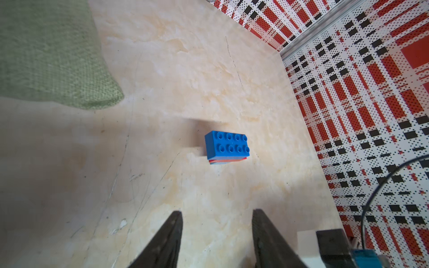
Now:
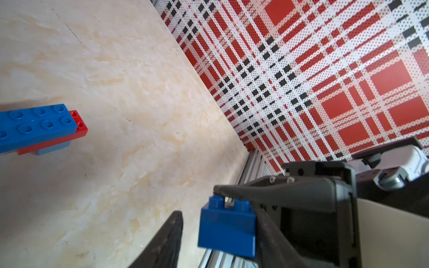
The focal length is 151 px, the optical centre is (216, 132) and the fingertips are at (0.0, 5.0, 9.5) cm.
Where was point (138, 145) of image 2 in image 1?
[260, 182]
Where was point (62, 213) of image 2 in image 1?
[212, 221]
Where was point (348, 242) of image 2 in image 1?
out of view
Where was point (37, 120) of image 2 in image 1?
[235, 144]
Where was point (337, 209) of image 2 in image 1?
out of view
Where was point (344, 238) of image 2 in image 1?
out of view
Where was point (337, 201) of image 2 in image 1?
out of view
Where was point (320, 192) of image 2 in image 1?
out of view
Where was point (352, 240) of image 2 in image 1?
out of view
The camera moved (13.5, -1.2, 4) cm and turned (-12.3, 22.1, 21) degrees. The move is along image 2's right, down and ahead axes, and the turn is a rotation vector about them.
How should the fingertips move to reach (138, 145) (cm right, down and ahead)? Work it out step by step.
Same point in image 1: (260, 182)
Lens distortion: small
With the camera's turn undone = (260, 182) rotated by (12.3, -22.1, -21) degrees = (209, 140)
Disparity in x = 209 - 138 = 71 px
Pixels from centre = 209 - 216 = -7 px
Depth = (focal length × move right - pixels from centre × move ahead) / disparity = (151 × 13.5 - (-7) × 4) / 71 = (2038.5 - (-28)) / 71 = 2066.5 / 71 = 29.1 cm
Right of the camera ≈ -15.1 cm
Down from the camera ≈ 2.3 cm
Offset = (right, down, depth) - fingertips = (-15.1, 2.3, 29.1) - (0.0, 5.0, 9.5) = (-15.1, -2.7, 19.6) cm
Would closing now pinch that exact spot? no
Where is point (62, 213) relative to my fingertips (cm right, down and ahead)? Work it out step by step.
Same point in image 1: (212, 221)
Lens distortion: small
With the camera's turn undone = (212, 221) rotated by (12.3, -22.1, -21) degrees = (181, 191)
Disparity in x = 181 - 62 = 119 px
Pixels from centre = 181 - 216 = -35 px
Depth = (focal length × move right - pixels from centre × move ahead) / disparity = (151 × 13.5 - (-35) × 4) / 119 = (2038.5 - (-140)) / 119 = 2178.5 / 119 = 18.3 cm
Right of the camera ≈ -18.8 cm
Down from the camera ≈ 9.3 cm
Offset = (right, down, depth) - fingertips = (-18.8, 9.3, 18.3) - (0.0, 5.0, 9.5) = (-18.8, 4.3, 8.8) cm
Would closing now pinch that exact spot? no
